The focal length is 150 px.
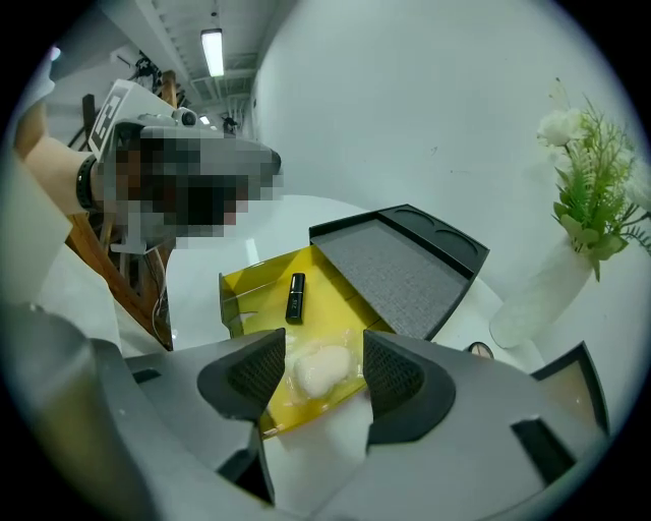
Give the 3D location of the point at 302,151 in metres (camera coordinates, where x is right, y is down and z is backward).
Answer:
(-0.146, -0.691, -0.870)

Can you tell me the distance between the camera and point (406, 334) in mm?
119

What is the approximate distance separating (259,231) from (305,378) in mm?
353

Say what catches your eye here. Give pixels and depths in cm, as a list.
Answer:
- yellow box [260, 305]: 20.7 cm
- white puff [319, 371]: 11.6 cm
- black lipstick [295, 299]: 19.2 cm

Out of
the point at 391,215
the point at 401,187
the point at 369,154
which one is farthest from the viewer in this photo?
the point at 369,154

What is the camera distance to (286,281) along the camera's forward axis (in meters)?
0.242

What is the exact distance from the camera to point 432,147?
26.9cm

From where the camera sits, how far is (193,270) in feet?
0.867

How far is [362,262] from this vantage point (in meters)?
0.195

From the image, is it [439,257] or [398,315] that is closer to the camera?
[398,315]

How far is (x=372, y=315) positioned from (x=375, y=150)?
484 mm

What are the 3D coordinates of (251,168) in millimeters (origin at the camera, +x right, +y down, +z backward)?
(-47, -58, -85)

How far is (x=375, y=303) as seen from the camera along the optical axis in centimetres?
14.6

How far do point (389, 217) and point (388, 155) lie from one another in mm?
265

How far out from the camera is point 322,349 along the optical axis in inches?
5.36

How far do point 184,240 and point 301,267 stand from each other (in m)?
0.379

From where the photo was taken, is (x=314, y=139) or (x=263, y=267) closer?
(x=263, y=267)

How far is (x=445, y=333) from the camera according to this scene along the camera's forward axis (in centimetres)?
17.3
